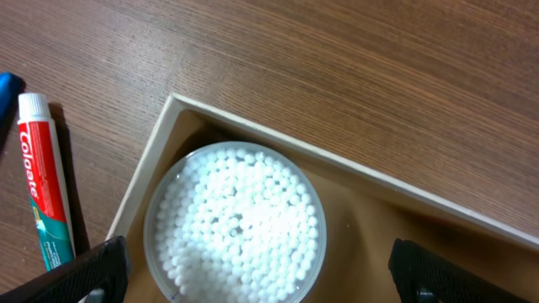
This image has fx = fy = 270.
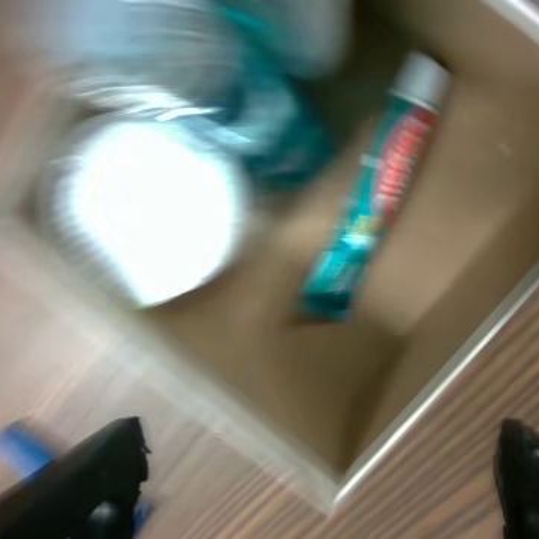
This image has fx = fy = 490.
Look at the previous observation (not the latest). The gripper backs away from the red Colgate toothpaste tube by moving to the right.
